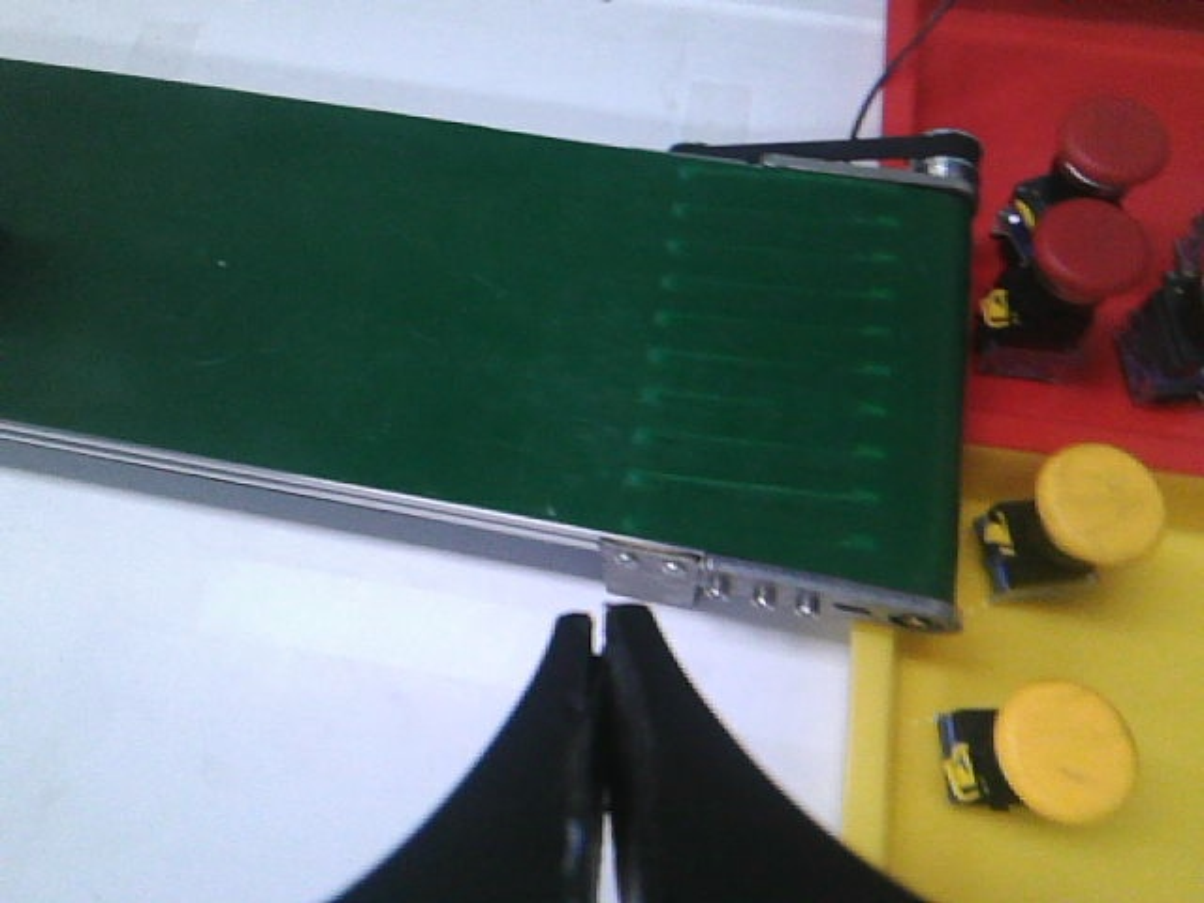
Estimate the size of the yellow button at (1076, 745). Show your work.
Physical size ≈ 3.7 cm
Opposite edges: (1007, 780), (1123, 722)
Size in the image = √((1123 - 1007)² + (780 - 722)²) = 130 px
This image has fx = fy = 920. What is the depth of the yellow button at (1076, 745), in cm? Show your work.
Distance from the camera = focal length × physical size / size in the image = 920 × 3.7 / 130 = 26.2 cm
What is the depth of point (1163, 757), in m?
0.330
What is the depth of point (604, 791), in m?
0.091
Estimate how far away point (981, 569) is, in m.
0.356
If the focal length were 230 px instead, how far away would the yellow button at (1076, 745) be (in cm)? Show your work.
Distance from the camera = focal length × physical size / size in the image = 230 × 3.7 / 130 = 6.5 cm
